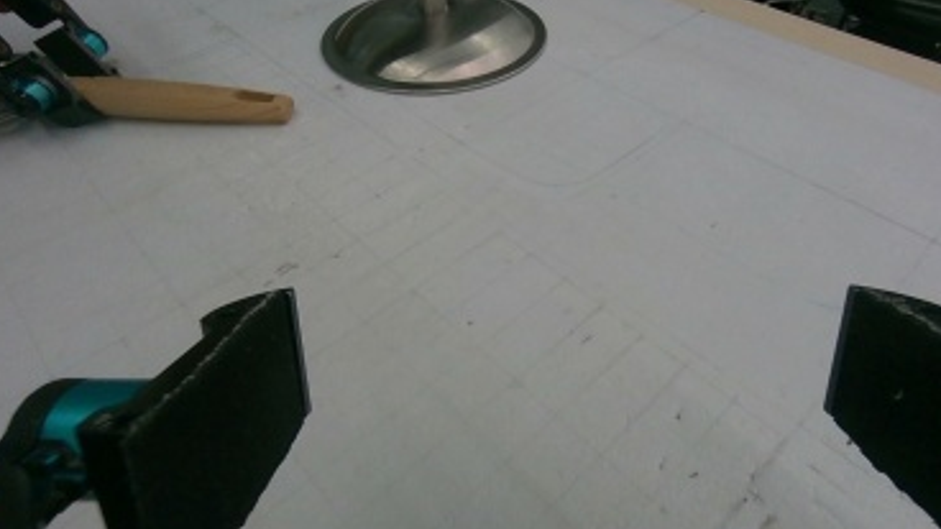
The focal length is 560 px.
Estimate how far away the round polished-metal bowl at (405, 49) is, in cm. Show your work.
Physical span ~ 14.4 cm
Edge pixels: (323, 48), (545, 36)
Apparent span = sqrt((545 - 323)**2 + (48 - 36)**2) = 222 px
Depth = focal length * physical span / apparent span = 560 * 14.4 / 222 = 36.3 cm
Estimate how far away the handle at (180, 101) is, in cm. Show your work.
Physical span ~ 11.2 cm
Edge pixels: (81, 94), (293, 110)
Apparent span = sqrt((293 - 81)**2 + (110 - 94)**2) = 213 px
Depth = focal length * physical span / apparent span = 560 * 11.2 / 213 = 29.4 cm
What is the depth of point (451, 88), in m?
0.324
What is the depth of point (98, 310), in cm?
22.1
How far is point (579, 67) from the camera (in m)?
0.343
